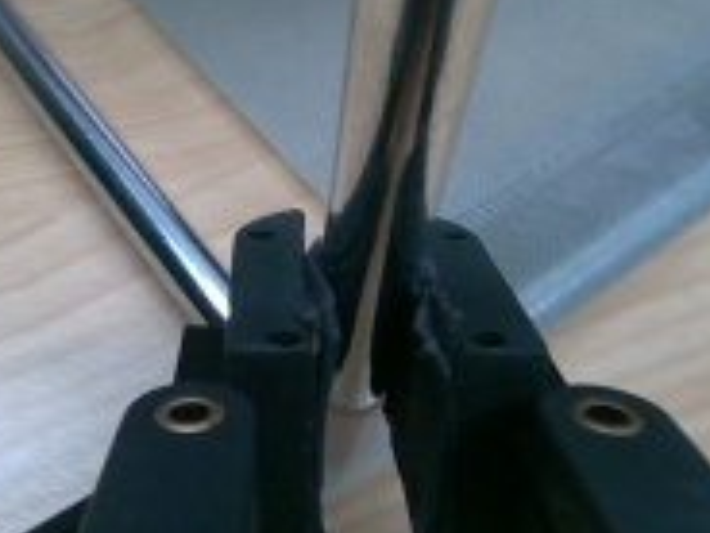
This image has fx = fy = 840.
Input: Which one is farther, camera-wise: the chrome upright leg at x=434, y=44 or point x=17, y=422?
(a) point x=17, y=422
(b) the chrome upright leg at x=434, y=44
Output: (a)
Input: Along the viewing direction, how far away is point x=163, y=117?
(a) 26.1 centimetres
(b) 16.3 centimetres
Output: (b)
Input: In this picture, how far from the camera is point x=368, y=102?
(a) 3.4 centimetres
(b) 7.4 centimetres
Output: (b)
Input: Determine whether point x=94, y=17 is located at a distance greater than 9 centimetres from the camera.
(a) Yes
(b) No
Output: (a)
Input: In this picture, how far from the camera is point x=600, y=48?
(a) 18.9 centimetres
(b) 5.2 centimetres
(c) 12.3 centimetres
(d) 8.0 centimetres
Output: (a)
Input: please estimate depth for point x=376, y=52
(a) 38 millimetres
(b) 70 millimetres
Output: (b)
